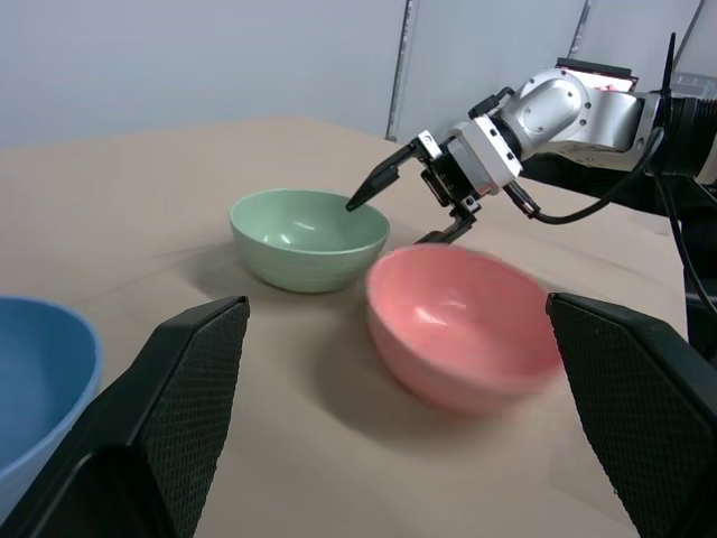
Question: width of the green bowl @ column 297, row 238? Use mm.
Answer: ~117 millimetres

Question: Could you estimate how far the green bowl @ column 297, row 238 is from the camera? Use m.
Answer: ~0.426 metres

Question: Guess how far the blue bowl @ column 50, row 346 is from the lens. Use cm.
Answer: ~23.7 centimetres

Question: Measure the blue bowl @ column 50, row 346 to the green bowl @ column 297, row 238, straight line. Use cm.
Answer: ~22.9 centimetres

